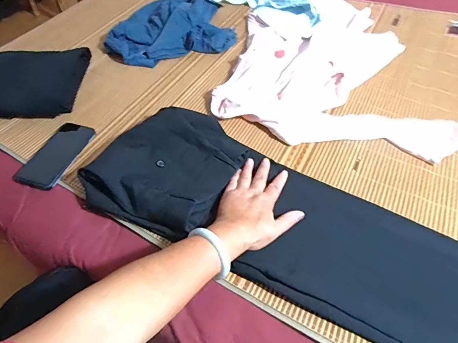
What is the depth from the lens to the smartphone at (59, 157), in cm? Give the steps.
Edge pixels: (86, 126), (27, 186)
Physical span across the line of sight ≈ 16.8 cm
Span in pixels = √((86 - 27)² + (186 - 126)²) = 84 px
Focal length ≈ 320 px
Distance = focal length × physical span / span in pixels = 320 × 16.8 / 84 = 64.0 cm
